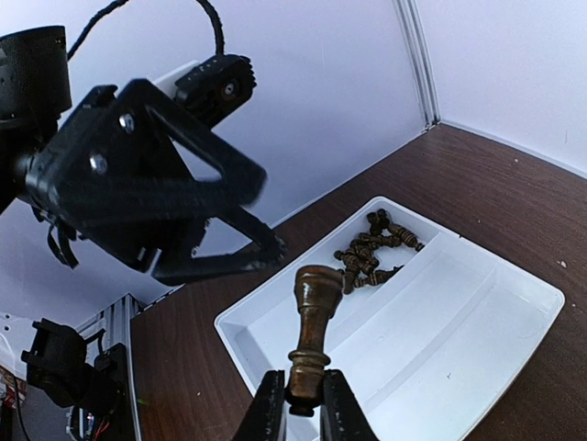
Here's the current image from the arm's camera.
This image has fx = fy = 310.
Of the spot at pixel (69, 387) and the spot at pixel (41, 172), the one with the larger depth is the spot at pixel (69, 387).
